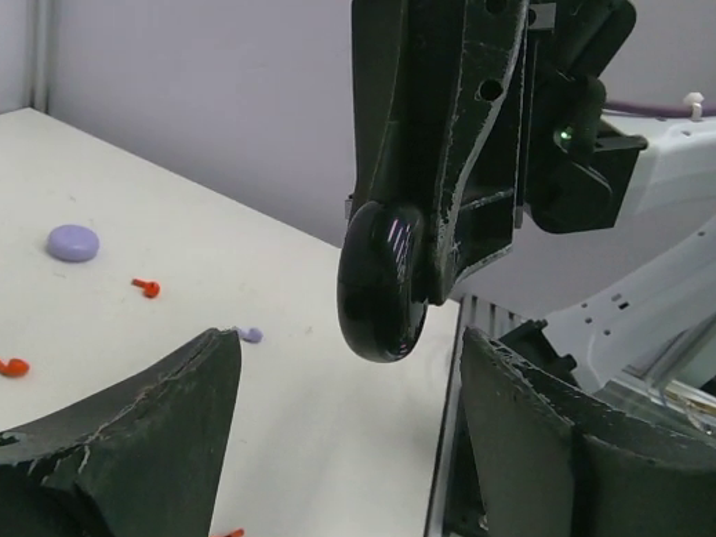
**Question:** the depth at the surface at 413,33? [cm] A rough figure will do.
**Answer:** That's 21 cm.

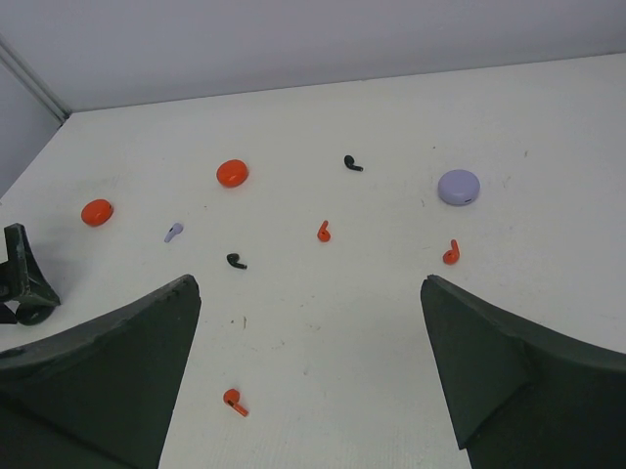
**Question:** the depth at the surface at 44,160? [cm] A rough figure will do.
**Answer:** That's 79 cm.

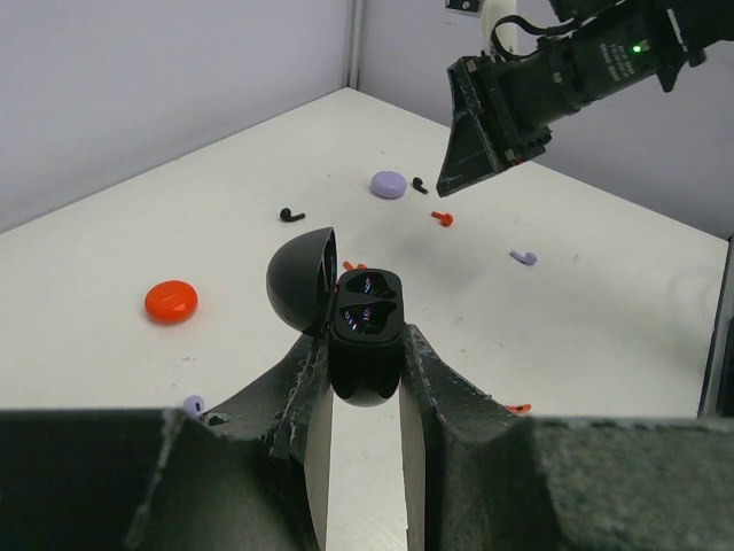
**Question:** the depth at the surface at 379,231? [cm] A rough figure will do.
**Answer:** That's 58 cm.

